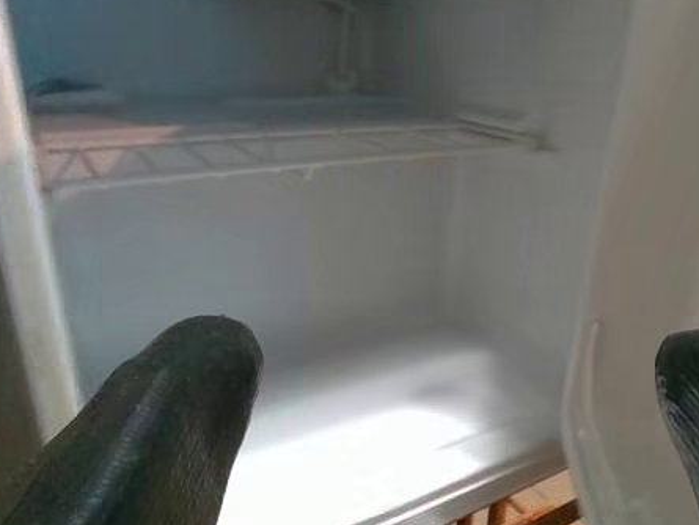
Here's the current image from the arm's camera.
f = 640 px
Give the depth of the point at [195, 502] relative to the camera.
~7.7 centimetres
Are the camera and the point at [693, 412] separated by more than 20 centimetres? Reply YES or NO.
NO
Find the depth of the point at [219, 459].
~8.4 centimetres
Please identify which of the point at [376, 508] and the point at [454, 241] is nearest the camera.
the point at [376, 508]
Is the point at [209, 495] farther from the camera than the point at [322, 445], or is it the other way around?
the point at [322, 445]
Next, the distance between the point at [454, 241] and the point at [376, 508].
~25.8 centimetres
